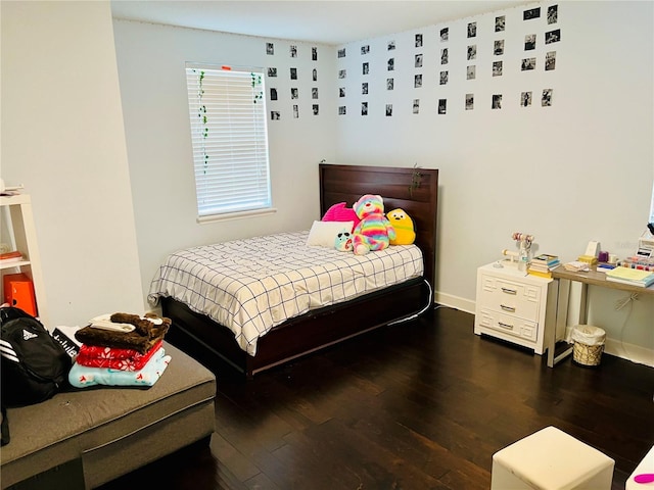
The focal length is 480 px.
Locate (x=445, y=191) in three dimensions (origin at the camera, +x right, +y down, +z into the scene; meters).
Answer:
(1.01, -0.46, 4.09)

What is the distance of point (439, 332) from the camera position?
3689 mm

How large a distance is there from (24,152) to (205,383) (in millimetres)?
1486

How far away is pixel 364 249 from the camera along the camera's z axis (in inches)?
145

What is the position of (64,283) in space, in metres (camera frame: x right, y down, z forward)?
(-1.45, 0.21, 2.64)

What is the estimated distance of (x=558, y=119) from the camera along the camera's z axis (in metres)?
3.30

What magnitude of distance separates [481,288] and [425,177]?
1.01m

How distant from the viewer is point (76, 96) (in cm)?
254

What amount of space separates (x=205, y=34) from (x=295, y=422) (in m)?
3.14

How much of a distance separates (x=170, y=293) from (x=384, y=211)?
6.39 ft

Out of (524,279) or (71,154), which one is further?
(524,279)

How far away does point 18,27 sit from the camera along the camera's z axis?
91.4 inches

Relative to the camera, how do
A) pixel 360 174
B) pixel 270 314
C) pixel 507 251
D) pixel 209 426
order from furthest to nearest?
pixel 360 174 → pixel 507 251 → pixel 270 314 → pixel 209 426

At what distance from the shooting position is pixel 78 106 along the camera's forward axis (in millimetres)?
2557

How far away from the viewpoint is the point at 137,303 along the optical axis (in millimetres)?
2930

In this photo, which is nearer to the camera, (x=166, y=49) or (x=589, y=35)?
(x=589, y=35)

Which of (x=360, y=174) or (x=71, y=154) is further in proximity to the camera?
(x=360, y=174)

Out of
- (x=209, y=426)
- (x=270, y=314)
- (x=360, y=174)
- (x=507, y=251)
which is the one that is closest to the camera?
(x=209, y=426)

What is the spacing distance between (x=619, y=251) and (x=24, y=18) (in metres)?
3.67

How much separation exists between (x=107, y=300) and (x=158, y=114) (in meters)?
1.68

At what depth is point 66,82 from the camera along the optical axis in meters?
2.50

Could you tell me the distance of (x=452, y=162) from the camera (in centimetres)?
399

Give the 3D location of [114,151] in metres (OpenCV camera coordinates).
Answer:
(-1.21, -0.53, 2.72)
